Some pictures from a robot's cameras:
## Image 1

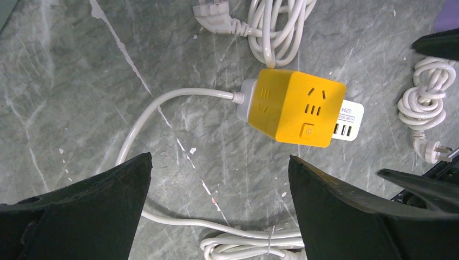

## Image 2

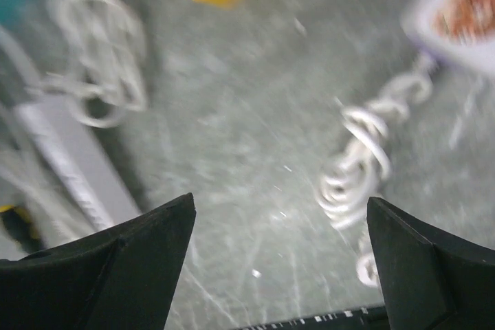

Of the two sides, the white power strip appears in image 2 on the left.
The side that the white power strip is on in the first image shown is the right.
